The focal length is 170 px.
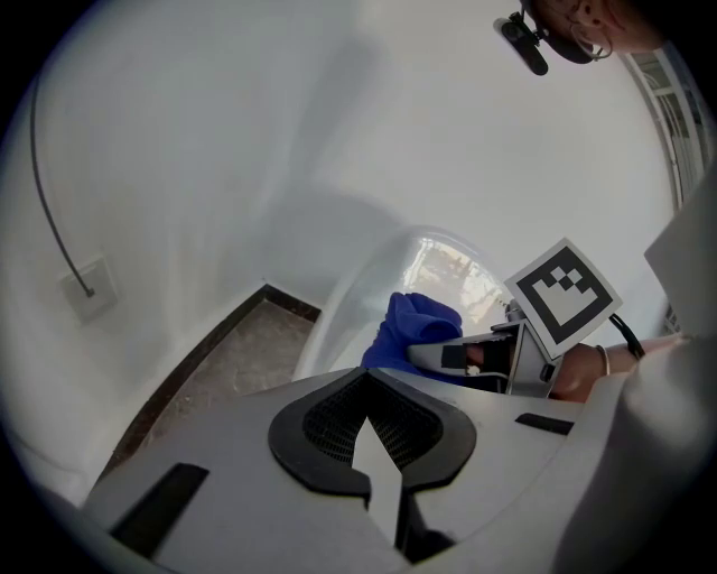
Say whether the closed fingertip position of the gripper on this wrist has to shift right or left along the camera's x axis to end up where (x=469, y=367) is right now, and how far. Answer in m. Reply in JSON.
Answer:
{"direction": "right", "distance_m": 0.081}

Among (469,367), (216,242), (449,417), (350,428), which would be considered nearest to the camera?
(449,417)

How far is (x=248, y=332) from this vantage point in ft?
1.965

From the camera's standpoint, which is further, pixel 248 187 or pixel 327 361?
pixel 248 187

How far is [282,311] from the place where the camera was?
764 millimetres

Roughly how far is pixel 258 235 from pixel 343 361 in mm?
593

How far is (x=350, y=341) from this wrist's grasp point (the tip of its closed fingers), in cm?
12.1

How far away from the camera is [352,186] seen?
508 millimetres

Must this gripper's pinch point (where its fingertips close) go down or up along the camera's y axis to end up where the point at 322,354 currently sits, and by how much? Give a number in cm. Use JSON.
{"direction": "down", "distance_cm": 3.2}

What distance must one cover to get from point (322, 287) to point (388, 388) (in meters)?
0.634

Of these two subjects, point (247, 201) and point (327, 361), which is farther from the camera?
point (247, 201)

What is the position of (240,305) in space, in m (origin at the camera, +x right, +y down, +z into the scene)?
(-0.479, 0.077, 0.578)

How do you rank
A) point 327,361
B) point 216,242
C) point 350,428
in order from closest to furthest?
point 350,428 < point 327,361 < point 216,242

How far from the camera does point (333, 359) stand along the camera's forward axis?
199 mm

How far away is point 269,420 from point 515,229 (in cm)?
79.2

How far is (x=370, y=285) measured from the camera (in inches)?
10.00

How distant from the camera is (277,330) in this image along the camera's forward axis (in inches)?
26.54

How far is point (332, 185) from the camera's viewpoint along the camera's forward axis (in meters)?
0.512

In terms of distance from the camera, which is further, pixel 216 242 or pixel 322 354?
pixel 216 242

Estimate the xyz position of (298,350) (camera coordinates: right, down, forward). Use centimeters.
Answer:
(-26.3, 26.6, 64.7)

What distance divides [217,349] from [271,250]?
17.21 inches

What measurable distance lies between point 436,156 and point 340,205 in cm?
35.2

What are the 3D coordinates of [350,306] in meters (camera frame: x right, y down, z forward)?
(-0.018, 0.030, 0.238)

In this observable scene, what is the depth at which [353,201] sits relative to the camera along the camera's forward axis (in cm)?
52.8

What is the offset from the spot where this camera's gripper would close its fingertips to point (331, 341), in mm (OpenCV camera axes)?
(-49, 19, 101)

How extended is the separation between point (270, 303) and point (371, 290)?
2.261ft

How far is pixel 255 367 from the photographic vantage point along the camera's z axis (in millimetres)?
514
